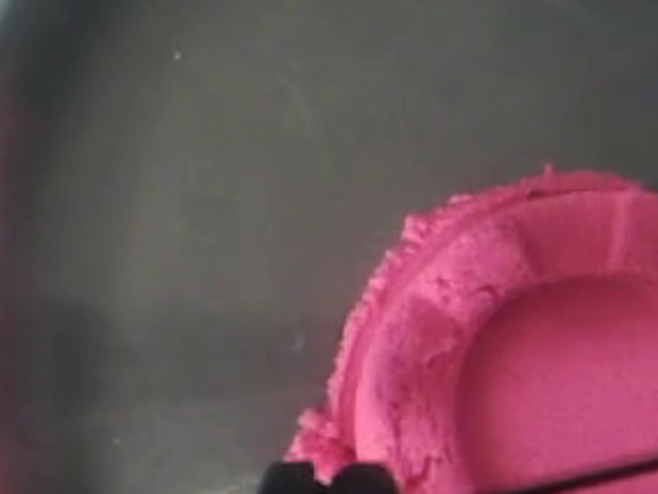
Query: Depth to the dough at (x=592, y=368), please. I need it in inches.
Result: 6.0 inches
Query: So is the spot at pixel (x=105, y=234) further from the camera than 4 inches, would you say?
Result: yes
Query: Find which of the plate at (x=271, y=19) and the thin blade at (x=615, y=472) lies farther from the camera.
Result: the plate
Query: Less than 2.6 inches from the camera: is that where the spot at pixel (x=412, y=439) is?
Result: no
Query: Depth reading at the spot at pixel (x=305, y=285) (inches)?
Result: 7.2 inches
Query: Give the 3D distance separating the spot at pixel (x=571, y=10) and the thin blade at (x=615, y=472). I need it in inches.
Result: 3.0 inches
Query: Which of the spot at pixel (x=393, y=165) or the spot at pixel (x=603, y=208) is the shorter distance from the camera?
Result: the spot at pixel (x=603, y=208)
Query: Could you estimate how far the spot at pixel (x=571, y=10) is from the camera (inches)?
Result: 7.3 inches
